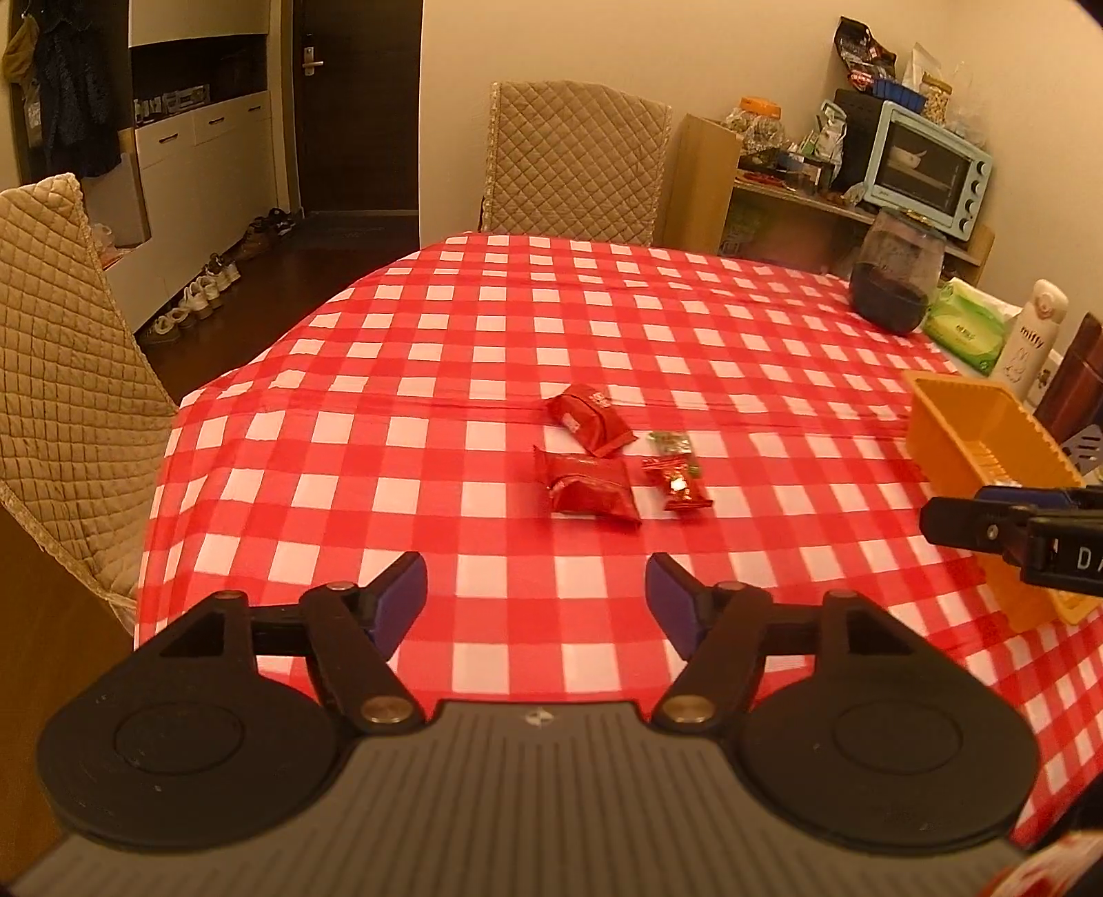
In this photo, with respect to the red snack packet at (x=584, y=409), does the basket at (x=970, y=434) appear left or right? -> Right
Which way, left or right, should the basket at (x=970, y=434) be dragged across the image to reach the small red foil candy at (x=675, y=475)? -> Left
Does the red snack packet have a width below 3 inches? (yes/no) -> Yes
